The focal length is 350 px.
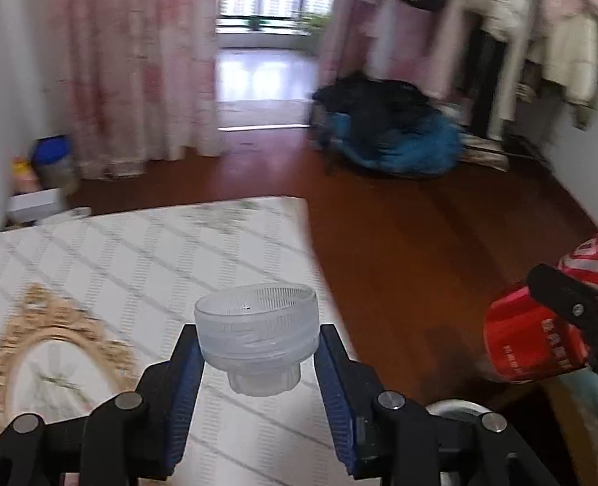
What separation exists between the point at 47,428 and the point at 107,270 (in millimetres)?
401

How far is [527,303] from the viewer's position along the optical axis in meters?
0.154

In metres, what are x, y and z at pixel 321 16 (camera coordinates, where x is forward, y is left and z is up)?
(2.407, -0.227, 1.806)

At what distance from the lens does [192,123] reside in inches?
49.56

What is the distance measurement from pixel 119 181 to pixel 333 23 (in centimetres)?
105.1

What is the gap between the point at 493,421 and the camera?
71 mm

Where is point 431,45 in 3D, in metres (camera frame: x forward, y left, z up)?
(1.186, -0.554, 0.782)

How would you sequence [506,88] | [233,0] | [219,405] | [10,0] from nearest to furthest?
[219,405] → [10,0] → [506,88] → [233,0]

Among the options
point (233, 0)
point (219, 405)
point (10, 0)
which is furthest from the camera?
point (233, 0)

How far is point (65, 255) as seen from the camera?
0.414 meters

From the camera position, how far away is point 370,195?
132.2cm

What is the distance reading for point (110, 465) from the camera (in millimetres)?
52

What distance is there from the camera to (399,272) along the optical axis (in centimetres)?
109.4

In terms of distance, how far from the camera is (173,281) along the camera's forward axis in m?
0.424

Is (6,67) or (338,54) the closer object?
(6,67)

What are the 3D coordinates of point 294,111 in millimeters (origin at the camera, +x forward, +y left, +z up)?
(1688, 14, 656)

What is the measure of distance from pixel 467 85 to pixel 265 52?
61.09 inches

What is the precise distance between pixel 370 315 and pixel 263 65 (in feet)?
6.109

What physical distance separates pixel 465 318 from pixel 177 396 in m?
1.105

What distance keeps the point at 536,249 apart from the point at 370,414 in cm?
162.9

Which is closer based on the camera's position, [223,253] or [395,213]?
[223,253]

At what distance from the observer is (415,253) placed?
3.811 feet

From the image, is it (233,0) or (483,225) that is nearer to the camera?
(483,225)
